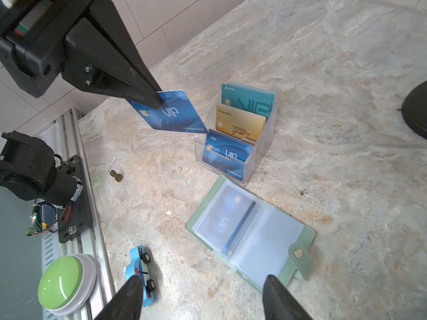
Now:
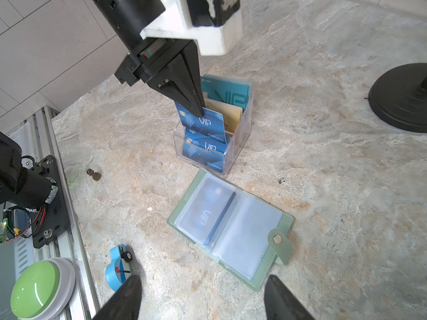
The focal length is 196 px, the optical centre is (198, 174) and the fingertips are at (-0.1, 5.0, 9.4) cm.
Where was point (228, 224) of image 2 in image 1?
[247, 233]
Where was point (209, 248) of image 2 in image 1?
[226, 256]
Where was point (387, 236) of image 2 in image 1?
[419, 259]
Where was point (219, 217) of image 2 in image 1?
[238, 226]
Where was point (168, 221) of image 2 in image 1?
[186, 226]
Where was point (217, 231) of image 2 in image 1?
[235, 239]
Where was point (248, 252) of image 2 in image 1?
[267, 264]
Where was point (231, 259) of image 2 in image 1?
[249, 269]
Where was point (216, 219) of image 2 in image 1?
[235, 228]
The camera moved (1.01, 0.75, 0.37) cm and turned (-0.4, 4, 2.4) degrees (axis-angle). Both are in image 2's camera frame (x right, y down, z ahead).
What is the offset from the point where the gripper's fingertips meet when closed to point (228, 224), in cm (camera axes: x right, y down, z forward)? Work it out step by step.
Same point in image 1: (247, 233)
Lens distortion: small
With the camera's turn undone = (247, 233) rotated by (0.4, -4, -2.4) degrees = (235, 229)
Disparity in x = 235 − 228 = 7 px, too small to triangulate
Estimated depth ≈ 28.0 cm
Right of the camera ≈ 4.3 cm
Down from the camera ≈ 6.6 cm
From the fingertips = (right, down, depth) − fingertips = (4.3, 6.6, 28.0) − (-0.1, 5.0, 9.4) = (4.4, 1.6, 18.6) cm
Would closing now pinch that exact spot? no
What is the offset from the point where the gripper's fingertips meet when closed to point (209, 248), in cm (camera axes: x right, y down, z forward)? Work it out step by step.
Same point in image 1: (226, 256)
Lens distortion: small
With the camera's turn undone = (226, 256) rotated by (0.4, -4, -2.4) degrees = (215, 253)
Disparity in x = 215 − 209 = 6 px, too small to triangulate
Estimated depth ≈ 27.5 cm
Right of the camera ≈ 1.5 cm
Down from the camera ≈ 9.6 cm
From the fingertips = (right, down, depth) − fingertips = (1.5, 9.6, 27.5) − (-0.1, 5.0, 9.4) = (1.6, 4.6, 18.1) cm
Would closing now pinch that exact spot? no
